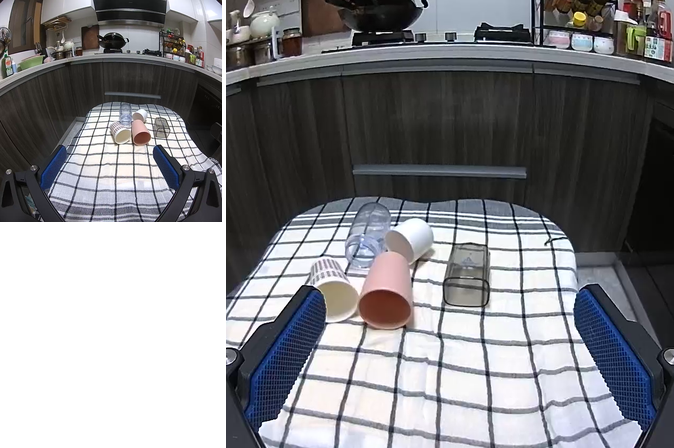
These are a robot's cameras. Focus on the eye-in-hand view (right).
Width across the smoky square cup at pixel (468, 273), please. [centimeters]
7.3 centimetres.

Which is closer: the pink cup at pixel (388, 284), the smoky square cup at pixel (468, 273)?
The pink cup.

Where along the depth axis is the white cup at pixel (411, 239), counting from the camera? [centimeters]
52.6 centimetres.

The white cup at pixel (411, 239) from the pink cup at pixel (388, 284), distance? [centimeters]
12.6 centimetres.

